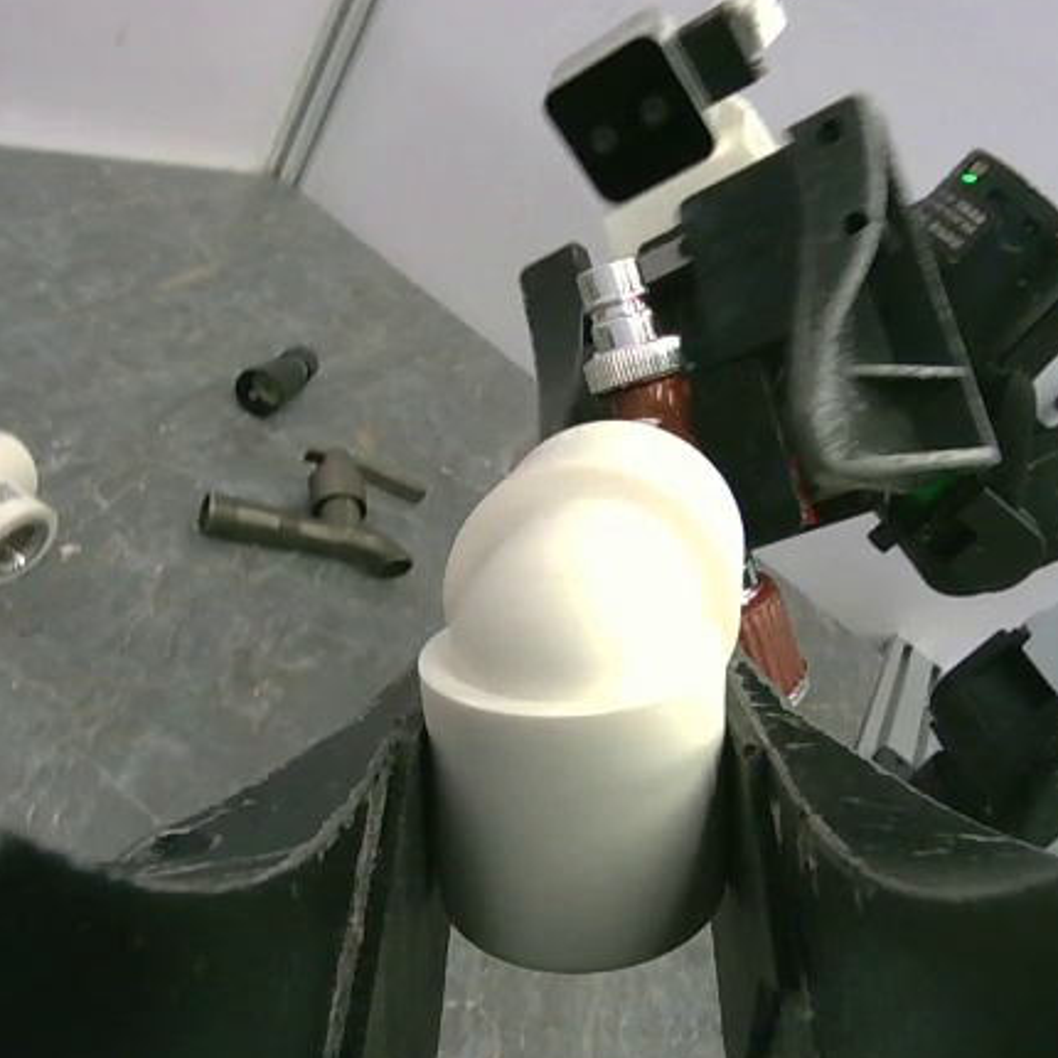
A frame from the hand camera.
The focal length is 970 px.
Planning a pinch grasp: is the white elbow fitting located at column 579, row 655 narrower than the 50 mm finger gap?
yes
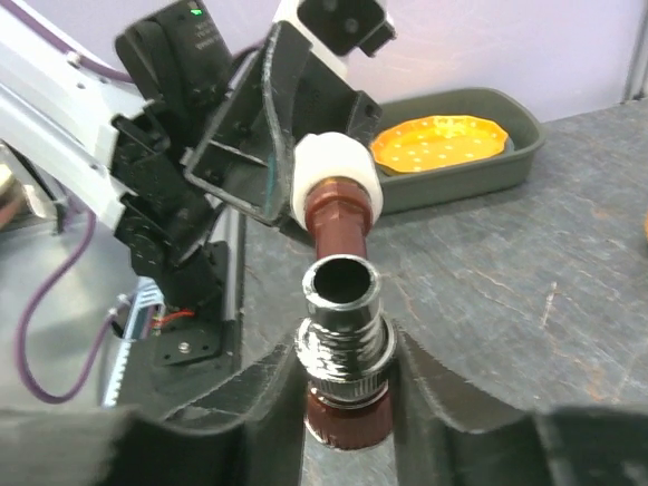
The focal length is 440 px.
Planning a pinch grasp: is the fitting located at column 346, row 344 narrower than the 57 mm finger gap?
yes
